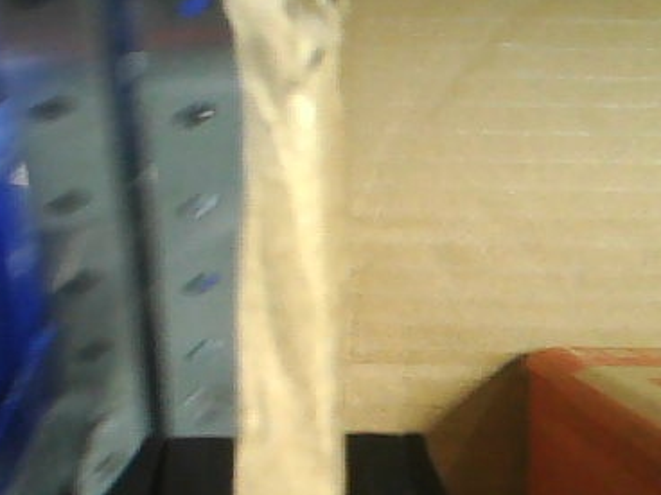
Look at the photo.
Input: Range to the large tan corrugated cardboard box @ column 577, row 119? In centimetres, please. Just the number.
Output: 26.3
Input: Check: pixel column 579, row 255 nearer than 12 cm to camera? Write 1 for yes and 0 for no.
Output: 0
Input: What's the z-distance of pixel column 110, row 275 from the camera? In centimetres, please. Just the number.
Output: 37.5
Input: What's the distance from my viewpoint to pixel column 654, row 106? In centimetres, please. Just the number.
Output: 26.4
